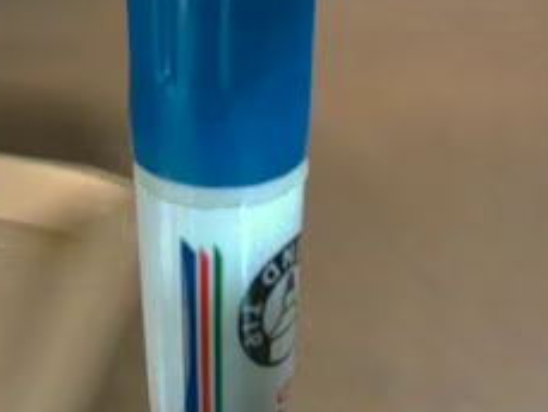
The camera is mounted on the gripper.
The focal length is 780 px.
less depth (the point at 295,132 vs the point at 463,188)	The point at 295,132.
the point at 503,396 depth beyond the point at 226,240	28.8 cm.
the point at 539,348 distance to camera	35.8 cm.
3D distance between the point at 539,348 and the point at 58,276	22.0 cm.
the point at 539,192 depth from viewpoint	36.9 cm.
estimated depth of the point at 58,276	35.1 cm.
